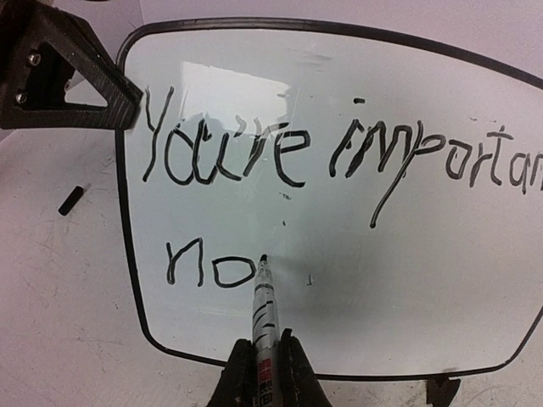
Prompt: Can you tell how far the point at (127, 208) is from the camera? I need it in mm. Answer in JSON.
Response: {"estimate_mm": 153}

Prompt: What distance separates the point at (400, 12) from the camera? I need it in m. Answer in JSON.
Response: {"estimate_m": 0.404}

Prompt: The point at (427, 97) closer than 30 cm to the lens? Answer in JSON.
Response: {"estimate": true}

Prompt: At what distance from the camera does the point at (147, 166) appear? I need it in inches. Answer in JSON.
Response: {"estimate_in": 5.7}

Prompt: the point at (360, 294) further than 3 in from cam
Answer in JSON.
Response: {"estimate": true}

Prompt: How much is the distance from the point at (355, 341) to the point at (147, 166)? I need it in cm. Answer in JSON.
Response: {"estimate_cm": 15.7}

